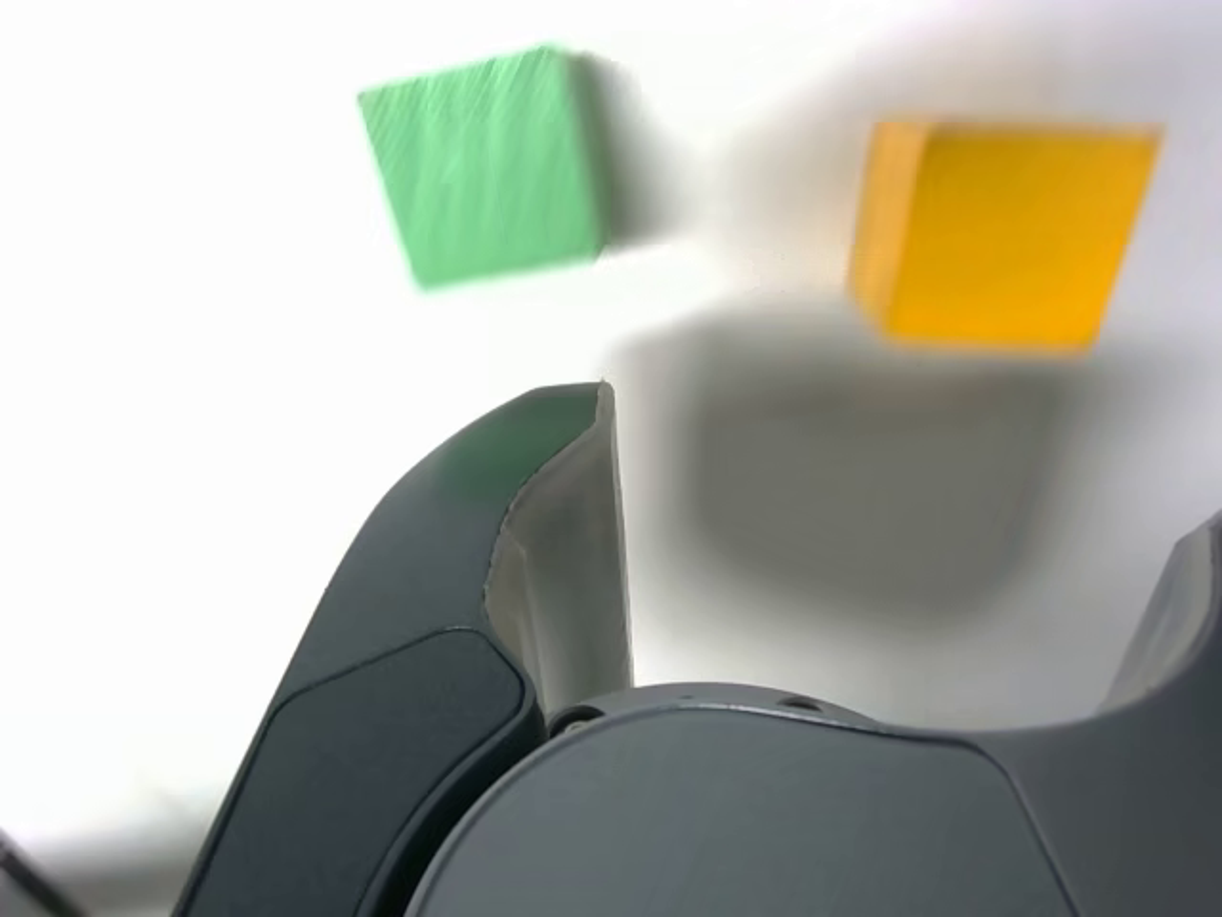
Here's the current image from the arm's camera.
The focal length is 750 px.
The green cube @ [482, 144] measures four centimetres across.
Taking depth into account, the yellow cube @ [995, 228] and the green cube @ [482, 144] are ten centimetres apart.
